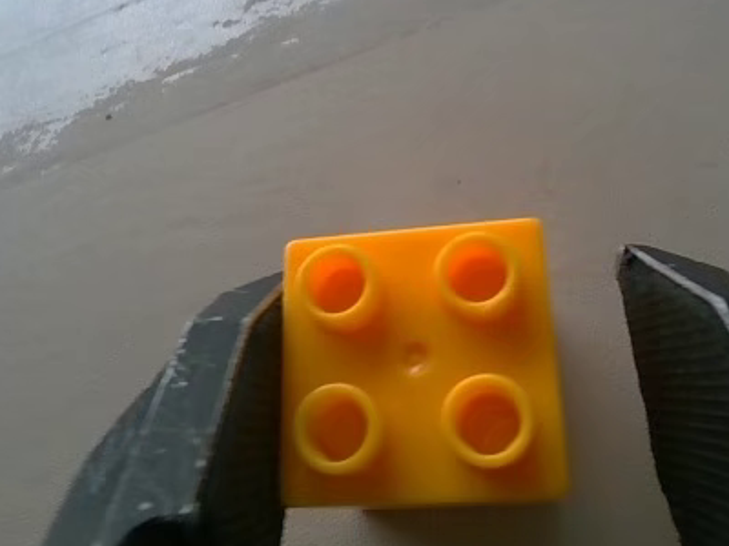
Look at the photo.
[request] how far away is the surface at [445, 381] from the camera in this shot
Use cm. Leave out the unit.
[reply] 8.0
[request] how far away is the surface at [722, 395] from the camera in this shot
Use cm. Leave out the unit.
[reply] 7.4
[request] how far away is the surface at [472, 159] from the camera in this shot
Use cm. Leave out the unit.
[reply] 11.6
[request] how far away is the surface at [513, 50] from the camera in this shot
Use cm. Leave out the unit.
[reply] 12.2
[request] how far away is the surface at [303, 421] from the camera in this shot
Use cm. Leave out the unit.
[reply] 8.0
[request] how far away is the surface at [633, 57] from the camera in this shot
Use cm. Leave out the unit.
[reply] 11.7
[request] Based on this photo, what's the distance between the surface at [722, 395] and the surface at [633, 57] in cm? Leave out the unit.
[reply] 6.6
